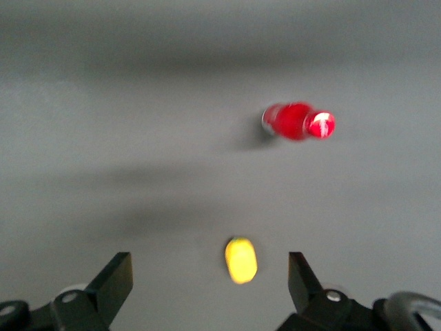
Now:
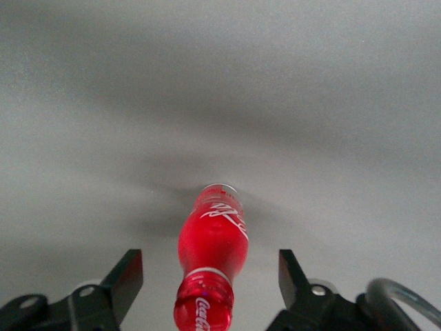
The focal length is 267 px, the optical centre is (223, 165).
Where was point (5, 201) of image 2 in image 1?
[137, 156]
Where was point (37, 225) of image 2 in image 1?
[161, 166]
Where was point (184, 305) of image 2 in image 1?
moved
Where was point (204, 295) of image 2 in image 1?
moved
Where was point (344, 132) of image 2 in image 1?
[343, 53]
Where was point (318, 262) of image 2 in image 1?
[345, 142]
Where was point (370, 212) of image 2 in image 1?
[370, 101]
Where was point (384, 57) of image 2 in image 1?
out of view
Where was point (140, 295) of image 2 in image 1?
[239, 195]
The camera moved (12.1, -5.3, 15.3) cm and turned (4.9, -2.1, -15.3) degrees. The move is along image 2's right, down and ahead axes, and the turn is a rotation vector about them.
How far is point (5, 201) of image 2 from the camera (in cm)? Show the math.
In image 1: (137, 156)
Lens distortion: small
With the camera's turn undone = (137, 156) rotated by (-4.9, 2.1, 15.3) degrees = (150, 158)
Parallax in x = 150 - 5 = 145 px
Pixels from centre = 150 - 223 = -73 px
Depth = (focal length × move right - pixels from centre × move ahead) / parallax = (267 × 12.1 - (-73) × 15.3) / 145 = (3230.7 - (-1116.9)) / 145 = 4347.6 / 145 = 30.0 cm
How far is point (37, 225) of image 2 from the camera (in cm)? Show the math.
In image 1: (161, 166)
Lens distortion: small
With the camera's turn undone = (161, 166) rotated by (-4.9, 2.1, 15.3) degrees = (170, 173)
Parallax in x = 170 - 37 = 133 px
Pixels from centre = 170 - 223 = -53 px
Depth = (focal length × move right - pixels from centre × move ahead) / parallax = (267 × 12.1 - (-53) × 15.3) / 133 = (3230.7 - (-810.9)) / 133 = 4041.6 / 133 = 30.4 cm
